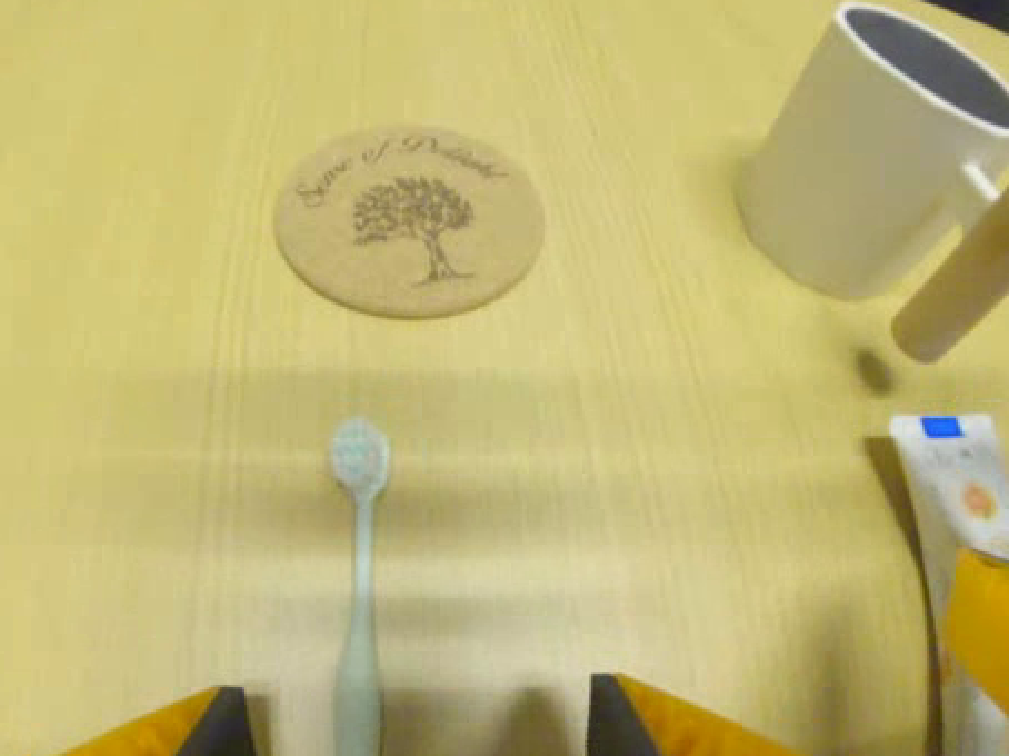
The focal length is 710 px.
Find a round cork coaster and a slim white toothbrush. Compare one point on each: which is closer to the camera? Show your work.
Round cork coaster: pixel (407, 210), depth ~ 23.2 cm
Slim white toothbrush: pixel (358, 443), depth ~ 18.9 cm
Depths: 18.9 < 23.2
Closer: slim white toothbrush
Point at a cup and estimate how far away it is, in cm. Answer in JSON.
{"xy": [901, 132], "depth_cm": 16.3}
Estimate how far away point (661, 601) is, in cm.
17.6
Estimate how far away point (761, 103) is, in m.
0.295
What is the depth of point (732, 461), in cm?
19.9
